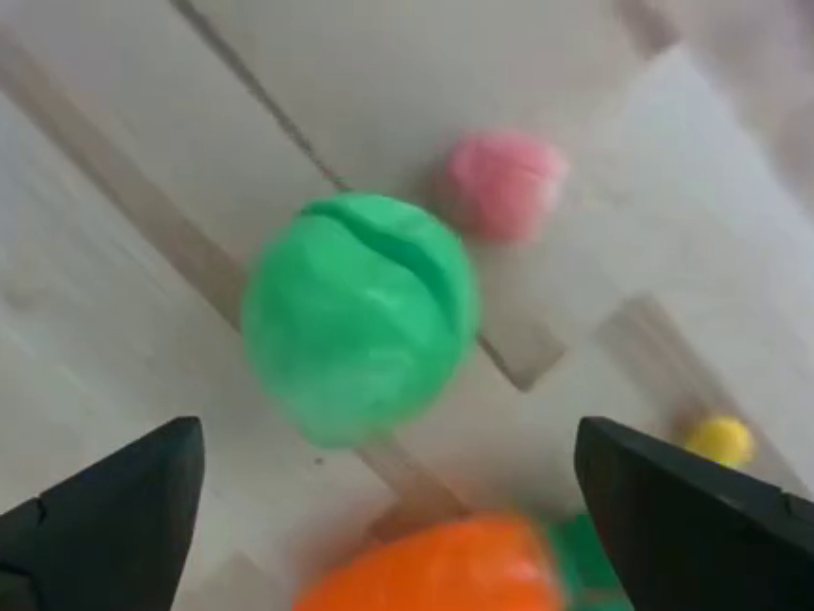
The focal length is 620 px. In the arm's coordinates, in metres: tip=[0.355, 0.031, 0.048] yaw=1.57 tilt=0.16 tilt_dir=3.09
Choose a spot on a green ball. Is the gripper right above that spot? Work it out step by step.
Green ball: pixel (360, 314)
Going straight down, the gripper lands at: (404, 420)
Error right in the image ≈ -0.009 m
Error up in the image ≈ 0.023 m
Image right, in the arm's axes = (cos(yaw), sin(yaw)) = (cos(1.57), sin(1.57)) = (0.001, 1.000)
Image up, in the arm's axes = (-sin(yaw), cos(yaw)) = (-1.000, 0.001)
Move = error right × image right + error up × image up = -0.009 × (0.001, 1.000) + 0.023 × (-1.000, 0.001) = (-0.023, -0.009) m
Target = tip + move = (0.355, 0.031) + (-0.023, -0.009) = (0.332, 0.022) m
Length of the move = √((-0.023)² + (-0.009)²) = 0.025 m
Lined up (within 0.02 m)? 0.025 ≥ 0.02, so no
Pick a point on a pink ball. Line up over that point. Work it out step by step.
Pink ball: pixel (502, 184)
Going straight down, the gripper lands at: (404, 420)
Error right in the image ≈ 0.023 m
Error up in the image ≈ 0.047 m
Image right, in the arm's axes = (cos(yaw), sin(yaw)) = (cos(1.57), sin(1.57)) = (0.001, 1.000)
Image up, in the arm's axes = (-sin(yaw), cos(yaw)) = (-1.000, 0.001)
Move = error right × image right + error up × image up = 0.023 × (0.001, 1.000) + 0.047 × (-1.000, 0.001) = (-0.047, 0.023) m
Target = tip + move = (0.355, 0.031) + (-0.047, 0.023) = (0.308, 0.054) m
Length of the move = √((-0.047)² + 0.023²) = 0.052 m
Lined up before moving (within 0.02 m)? 0.052 ≥ 0.02, so no
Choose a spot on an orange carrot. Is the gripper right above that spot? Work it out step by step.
Orange carrot: pixel (430, 604)
Going straight down, the gripper lands at: (404, 420)
Error right in the image ≈ 0.008 m
Error up in the image ≈ -0.047 m
Image right, in the arm's axes = (cos(yaw), sin(yaw)) = (cos(1.57), sin(1.57)) = (0.001, 1.000)
Image up, in the arm's axes = (-sin(yaw), cos(yaw)) = (-1.000, 0.001)
Move = error right × image right + error up × image up = 0.008 × (0.001, 1.000) + (-0.047) × (-1.000, 0.001) = (0.047, 0.008) m
Target = tip + move = (0.355, 0.031) + (0.047, 0.008) = (0.402, 0.039) m
Length of the move = √(0.047² + 0.008²) = 0.048 m
Lined up (within 0.02 m)? 0.048 ≥ 0.02, so no
